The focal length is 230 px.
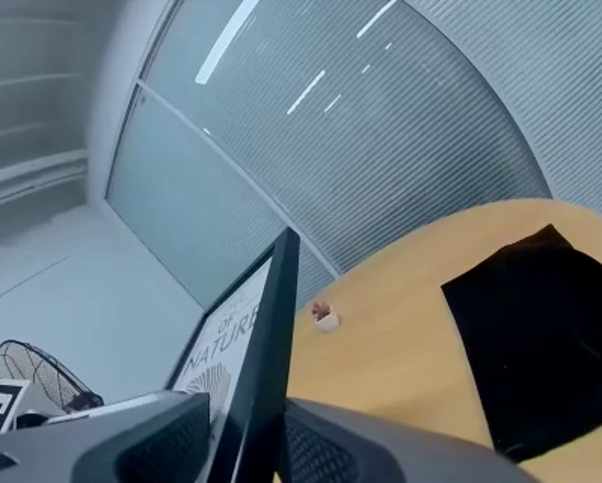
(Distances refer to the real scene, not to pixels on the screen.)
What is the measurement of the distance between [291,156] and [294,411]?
1183 millimetres

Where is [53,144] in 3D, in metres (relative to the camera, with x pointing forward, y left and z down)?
(1.395, 2.334, -1.149)

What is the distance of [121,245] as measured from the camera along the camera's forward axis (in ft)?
5.474

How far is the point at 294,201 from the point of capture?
123.4cm

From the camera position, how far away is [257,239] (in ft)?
4.524

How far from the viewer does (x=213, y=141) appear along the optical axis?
1.220 m

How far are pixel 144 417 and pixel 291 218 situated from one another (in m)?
1.232

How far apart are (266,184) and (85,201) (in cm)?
195.9

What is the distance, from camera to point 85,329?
3.577ft

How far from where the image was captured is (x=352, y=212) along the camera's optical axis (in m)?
1.172

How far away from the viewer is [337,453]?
57 millimetres

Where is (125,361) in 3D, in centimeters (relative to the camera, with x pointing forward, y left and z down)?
(117.9, 124.3, 86.2)

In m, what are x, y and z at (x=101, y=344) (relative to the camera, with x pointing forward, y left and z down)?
(1.123, 1.418, 0.727)

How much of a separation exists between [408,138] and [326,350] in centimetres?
94.0

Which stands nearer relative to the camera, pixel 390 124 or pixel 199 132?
pixel 390 124

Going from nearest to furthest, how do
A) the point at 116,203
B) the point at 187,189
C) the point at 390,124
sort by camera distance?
the point at 390,124, the point at 187,189, the point at 116,203

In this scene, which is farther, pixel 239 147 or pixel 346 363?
pixel 239 147

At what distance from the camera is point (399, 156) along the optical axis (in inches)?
40.58

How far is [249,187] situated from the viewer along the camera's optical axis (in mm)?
1269

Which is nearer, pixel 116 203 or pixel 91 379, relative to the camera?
pixel 91 379

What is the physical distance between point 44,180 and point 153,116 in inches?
44.59

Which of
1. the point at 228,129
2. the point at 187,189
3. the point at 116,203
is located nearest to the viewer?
the point at 228,129

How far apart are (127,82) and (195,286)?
1661mm
